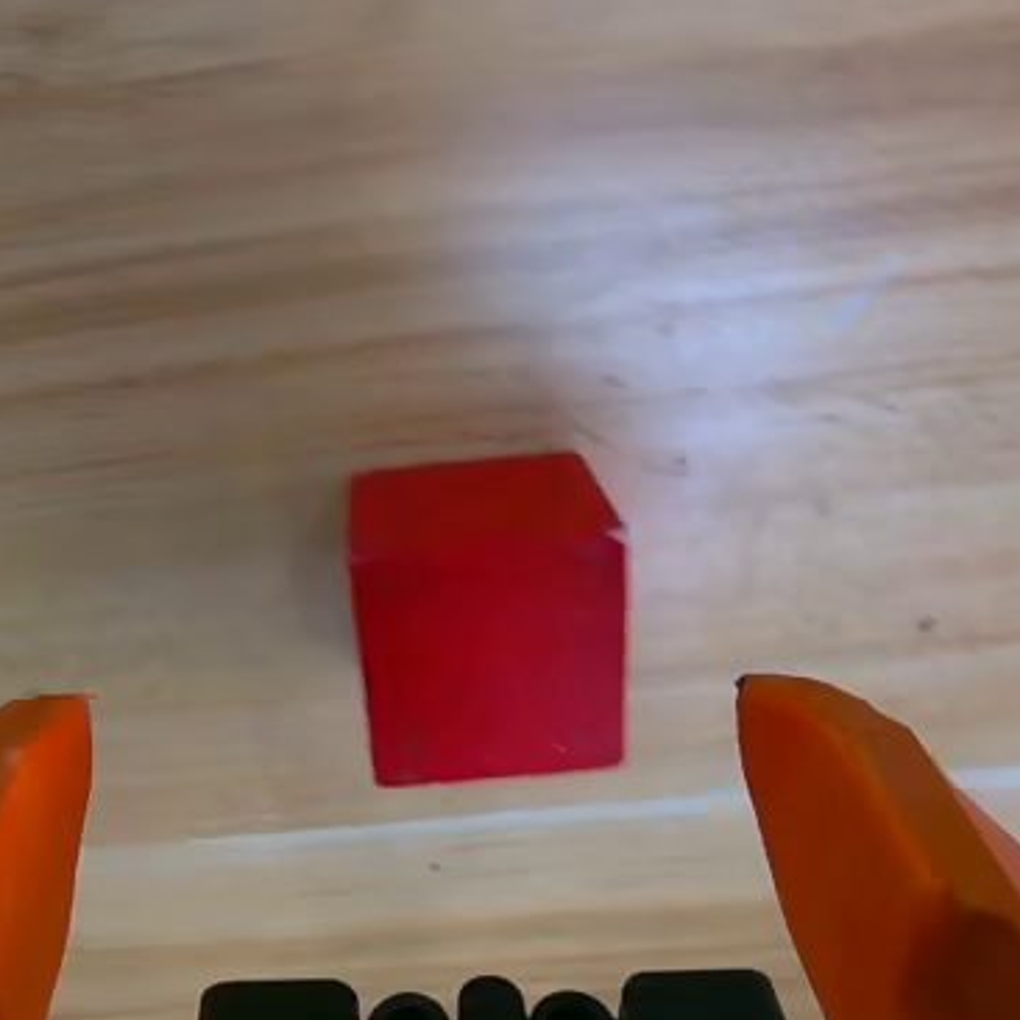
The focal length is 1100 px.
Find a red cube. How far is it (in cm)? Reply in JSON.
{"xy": [491, 564], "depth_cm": 15.3}
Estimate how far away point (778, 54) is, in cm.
16.1
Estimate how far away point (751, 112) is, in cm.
16.5
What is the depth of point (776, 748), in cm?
12.6
